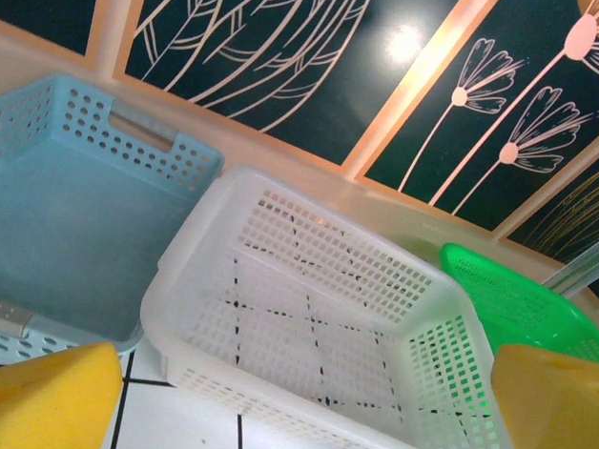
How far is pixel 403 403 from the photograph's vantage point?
0.439 metres

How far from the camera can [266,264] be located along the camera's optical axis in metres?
0.491

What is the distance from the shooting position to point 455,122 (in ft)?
1.770

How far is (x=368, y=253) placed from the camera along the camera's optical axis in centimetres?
48.1

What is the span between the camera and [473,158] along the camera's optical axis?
0.588m

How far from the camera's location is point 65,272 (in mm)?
344

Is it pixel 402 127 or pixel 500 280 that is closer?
pixel 402 127

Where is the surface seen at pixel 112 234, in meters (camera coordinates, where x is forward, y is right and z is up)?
(0.400, -0.200, -0.011)

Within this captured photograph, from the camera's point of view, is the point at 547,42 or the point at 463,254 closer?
the point at 547,42

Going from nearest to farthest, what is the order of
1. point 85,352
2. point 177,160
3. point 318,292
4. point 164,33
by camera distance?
1. point 85,352
2. point 164,33
3. point 177,160
4. point 318,292

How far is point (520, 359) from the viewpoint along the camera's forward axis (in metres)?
0.084

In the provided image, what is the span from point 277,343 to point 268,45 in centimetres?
33.9

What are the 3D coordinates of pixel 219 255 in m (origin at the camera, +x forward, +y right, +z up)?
(0.454, -0.096, -0.038)

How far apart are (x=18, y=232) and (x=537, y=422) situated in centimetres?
41.4

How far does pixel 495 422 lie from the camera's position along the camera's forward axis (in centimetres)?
35.2

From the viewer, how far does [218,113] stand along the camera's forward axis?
0.483 meters

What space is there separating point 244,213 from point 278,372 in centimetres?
18.6

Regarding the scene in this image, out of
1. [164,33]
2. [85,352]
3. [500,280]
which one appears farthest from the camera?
[500,280]

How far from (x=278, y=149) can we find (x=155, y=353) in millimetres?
307

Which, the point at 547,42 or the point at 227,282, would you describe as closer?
the point at 227,282

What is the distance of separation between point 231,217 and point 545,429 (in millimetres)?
394

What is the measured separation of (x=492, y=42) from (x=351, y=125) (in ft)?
0.657

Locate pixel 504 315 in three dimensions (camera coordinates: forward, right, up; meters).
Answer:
(0.691, 0.378, -0.167)
